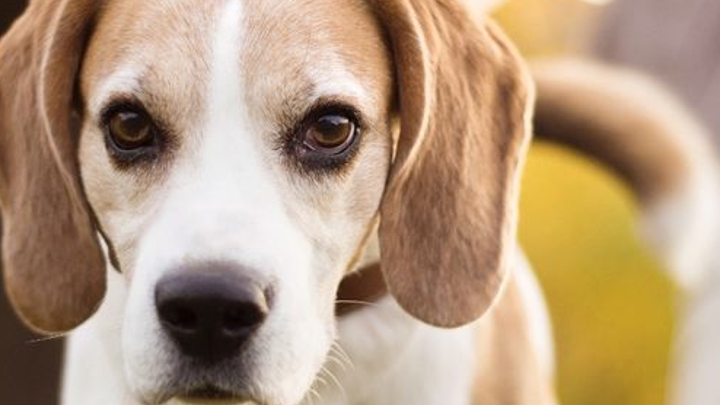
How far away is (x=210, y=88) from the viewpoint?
1.91 meters

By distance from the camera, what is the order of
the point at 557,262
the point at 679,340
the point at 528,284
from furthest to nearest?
1. the point at 557,262
2. the point at 679,340
3. the point at 528,284

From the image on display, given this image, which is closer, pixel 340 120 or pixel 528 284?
pixel 340 120

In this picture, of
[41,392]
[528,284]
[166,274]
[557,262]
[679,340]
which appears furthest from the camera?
[557,262]

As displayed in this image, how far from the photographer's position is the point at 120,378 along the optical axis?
2.08 meters

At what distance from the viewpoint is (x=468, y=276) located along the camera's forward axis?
200 centimetres

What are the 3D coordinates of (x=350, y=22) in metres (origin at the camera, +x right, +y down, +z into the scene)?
(-0.01, -0.23, 2.01)

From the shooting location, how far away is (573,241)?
13.1 metres

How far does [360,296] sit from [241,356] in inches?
14.4

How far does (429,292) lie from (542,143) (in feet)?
3.25

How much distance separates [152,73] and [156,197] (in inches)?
5.9

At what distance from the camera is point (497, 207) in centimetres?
208

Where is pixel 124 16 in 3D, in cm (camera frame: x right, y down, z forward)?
(-30, -23, 201)

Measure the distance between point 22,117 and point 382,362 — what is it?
1.88 feet

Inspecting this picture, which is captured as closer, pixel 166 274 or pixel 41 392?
pixel 166 274

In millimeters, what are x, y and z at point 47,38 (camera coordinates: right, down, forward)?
(-401, -210, 2053)

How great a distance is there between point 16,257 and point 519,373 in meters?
0.73

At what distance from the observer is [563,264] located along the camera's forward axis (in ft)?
43.5

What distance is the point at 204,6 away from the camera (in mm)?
1950

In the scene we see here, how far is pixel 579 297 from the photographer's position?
13.4 m

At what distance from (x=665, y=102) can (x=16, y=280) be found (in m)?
1.43

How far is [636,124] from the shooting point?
9.18 feet

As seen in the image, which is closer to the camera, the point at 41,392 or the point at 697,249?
the point at 697,249
